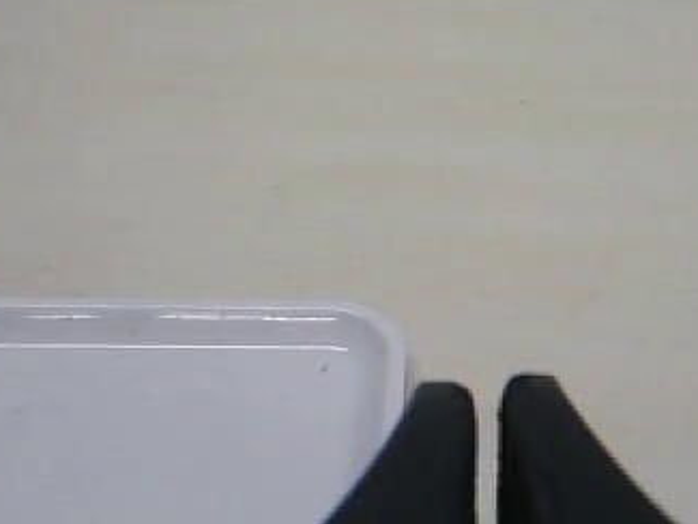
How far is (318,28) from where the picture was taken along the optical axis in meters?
0.646

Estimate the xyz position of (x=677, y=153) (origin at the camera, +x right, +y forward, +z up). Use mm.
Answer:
(164, 516, 54)

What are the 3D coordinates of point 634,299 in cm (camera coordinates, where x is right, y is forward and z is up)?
(11.8, 42.9, -1.6)

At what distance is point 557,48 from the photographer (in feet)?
2.015

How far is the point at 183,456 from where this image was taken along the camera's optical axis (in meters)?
0.380

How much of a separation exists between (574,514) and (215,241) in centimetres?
39.8

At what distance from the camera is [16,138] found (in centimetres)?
55.2

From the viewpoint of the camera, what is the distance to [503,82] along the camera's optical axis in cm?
58.2

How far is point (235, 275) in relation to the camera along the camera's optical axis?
45.4 cm

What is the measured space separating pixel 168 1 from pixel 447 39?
18.6 cm

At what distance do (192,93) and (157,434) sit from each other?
25.0cm

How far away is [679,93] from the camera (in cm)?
56.6

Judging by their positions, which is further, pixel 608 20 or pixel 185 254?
pixel 608 20

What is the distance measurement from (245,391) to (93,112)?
0.762 ft

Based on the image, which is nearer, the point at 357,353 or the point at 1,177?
the point at 357,353

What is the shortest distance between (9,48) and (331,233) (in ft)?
0.898

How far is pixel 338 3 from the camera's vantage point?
0.678 m

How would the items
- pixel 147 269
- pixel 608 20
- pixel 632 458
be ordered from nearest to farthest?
pixel 632 458, pixel 147 269, pixel 608 20

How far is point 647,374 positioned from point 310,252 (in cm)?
15.4

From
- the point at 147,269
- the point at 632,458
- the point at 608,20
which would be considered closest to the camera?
the point at 632,458

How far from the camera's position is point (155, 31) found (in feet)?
2.133

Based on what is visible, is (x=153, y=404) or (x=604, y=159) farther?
(x=604, y=159)

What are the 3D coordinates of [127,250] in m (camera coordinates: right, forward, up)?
(-0.095, 0.471, 0.005)
